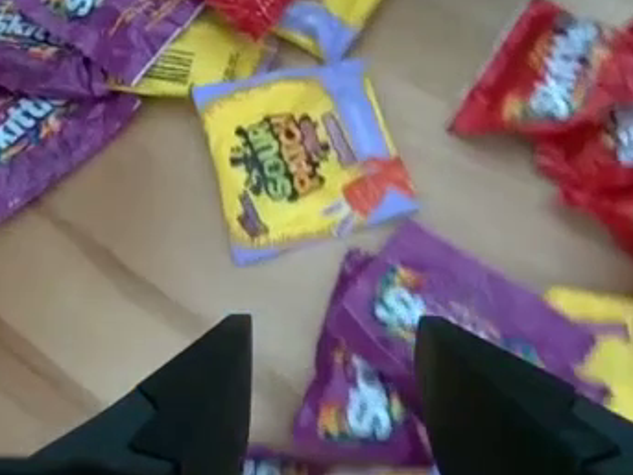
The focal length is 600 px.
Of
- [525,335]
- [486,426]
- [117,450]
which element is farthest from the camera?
[525,335]

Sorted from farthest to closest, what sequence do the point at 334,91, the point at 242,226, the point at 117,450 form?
the point at 334,91
the point at 242,226
the point at 117,450

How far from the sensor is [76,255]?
0.245 meters

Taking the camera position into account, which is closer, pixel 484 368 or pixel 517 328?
pixel 484 368

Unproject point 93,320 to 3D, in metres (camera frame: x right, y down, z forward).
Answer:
(-0.090, 0.033, 0.235)

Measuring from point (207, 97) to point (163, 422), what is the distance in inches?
8.33

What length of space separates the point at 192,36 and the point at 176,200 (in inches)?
3.02

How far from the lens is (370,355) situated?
214 mm

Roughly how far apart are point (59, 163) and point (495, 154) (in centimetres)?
18.9

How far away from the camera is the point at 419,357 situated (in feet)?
0.346

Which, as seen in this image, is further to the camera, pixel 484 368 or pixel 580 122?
pixel 580 122

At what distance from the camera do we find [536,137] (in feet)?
0.843

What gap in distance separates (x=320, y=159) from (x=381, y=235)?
41 mm

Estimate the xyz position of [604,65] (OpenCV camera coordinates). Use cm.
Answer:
(11.6, -7.0, 24.8)

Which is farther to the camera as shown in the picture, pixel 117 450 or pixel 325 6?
pixel 325 6

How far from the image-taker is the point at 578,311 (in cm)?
23.1

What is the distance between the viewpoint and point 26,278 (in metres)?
0.241

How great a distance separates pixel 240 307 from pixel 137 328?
42mm

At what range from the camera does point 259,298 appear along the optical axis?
23.9cm

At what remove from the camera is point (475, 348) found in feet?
0.300

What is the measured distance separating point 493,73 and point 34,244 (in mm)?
215

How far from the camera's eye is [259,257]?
0.244 m

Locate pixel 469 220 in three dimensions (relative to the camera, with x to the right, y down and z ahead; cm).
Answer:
(6.3, -0.7, 25.1)
